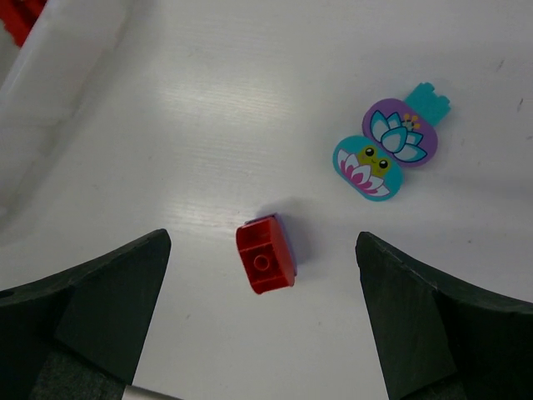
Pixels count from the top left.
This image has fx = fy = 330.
tool tip to the red lego seen at (261, 243) along axis:
6 cm
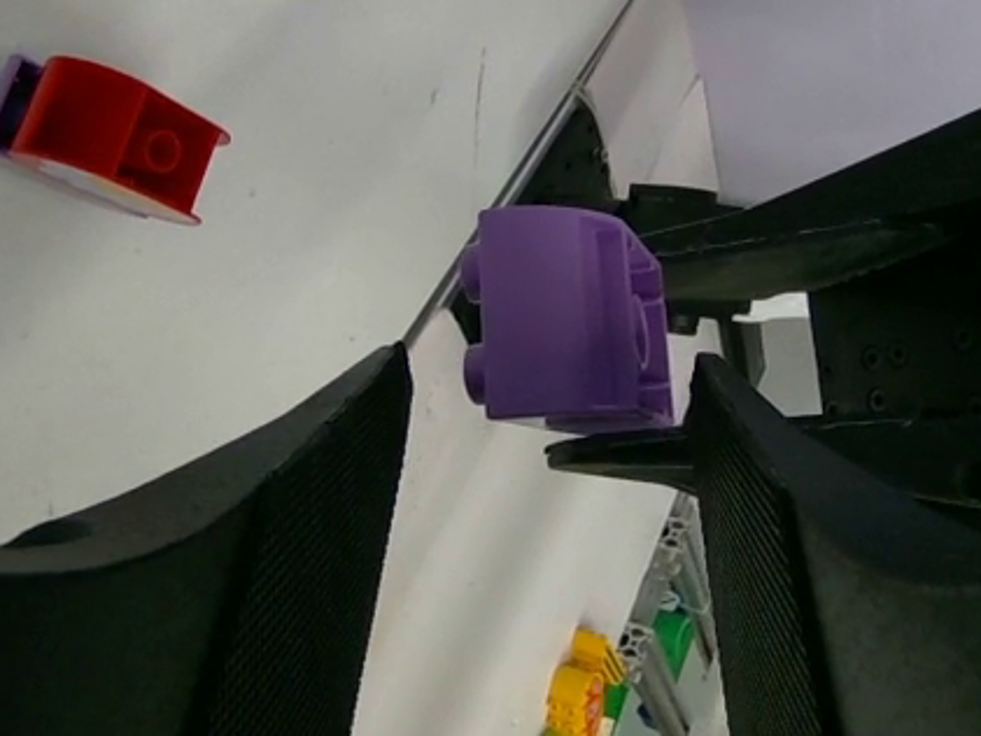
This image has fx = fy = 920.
tool tip to the red lego seen at (85, 124) along axis:
12 cm
